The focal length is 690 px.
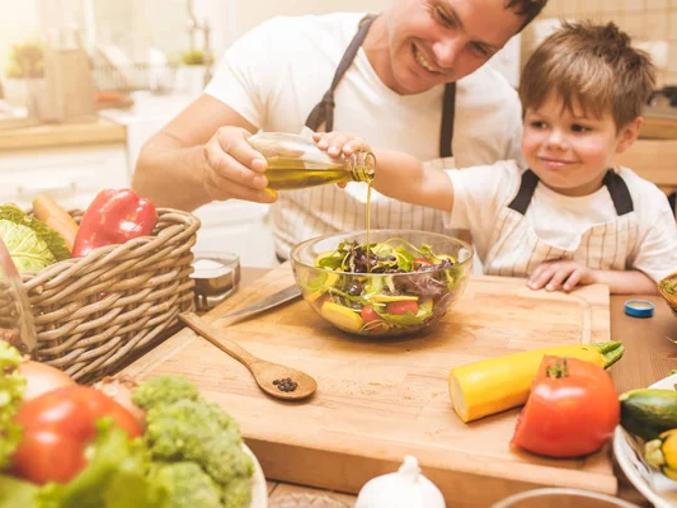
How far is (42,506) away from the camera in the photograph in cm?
41

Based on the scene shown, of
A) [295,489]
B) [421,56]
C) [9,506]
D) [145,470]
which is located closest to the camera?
[9,506]

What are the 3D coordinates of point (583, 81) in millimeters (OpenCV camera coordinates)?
(483, -339, 1362)

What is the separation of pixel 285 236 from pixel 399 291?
0.79m

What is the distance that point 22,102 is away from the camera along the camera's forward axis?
2889 millimetres

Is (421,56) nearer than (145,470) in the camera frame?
No

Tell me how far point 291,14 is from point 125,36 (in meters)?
0.81

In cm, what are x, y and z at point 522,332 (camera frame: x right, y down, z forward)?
(28, 12, 107)

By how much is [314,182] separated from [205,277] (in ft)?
0.83

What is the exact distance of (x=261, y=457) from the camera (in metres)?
0.77

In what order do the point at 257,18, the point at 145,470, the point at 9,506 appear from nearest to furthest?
the point at 9,506 → the point at 145,470 → the point at 257,18

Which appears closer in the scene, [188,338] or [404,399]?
[404,399]

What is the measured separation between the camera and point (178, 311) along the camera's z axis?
108 cm

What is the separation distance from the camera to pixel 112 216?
40.1 inches

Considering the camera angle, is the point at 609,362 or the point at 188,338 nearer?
the point at 609,362

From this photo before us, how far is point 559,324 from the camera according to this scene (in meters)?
1.10

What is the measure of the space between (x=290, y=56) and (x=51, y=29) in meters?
1.85

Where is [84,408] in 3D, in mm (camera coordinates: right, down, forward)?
(-178, 108, 489)

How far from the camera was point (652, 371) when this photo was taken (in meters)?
0.94

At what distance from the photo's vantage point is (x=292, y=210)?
1.70 metres

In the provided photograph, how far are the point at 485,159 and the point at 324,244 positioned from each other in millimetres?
661

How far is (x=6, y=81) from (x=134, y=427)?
2.80 meters

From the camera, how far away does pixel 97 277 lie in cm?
85
